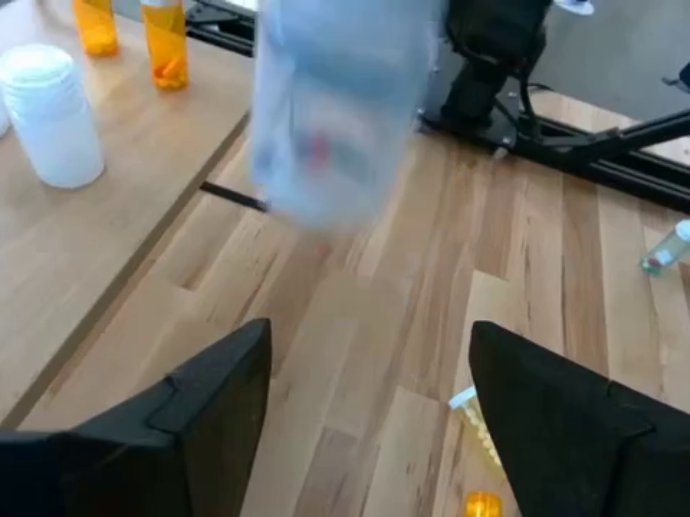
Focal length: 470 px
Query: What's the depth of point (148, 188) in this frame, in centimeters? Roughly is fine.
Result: 25
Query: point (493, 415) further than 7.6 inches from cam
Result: no
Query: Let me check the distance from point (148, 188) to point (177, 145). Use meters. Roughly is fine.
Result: 0.04
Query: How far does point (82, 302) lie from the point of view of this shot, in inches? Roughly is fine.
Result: 8
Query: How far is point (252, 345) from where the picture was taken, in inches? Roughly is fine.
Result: 3
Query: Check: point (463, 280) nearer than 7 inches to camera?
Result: no
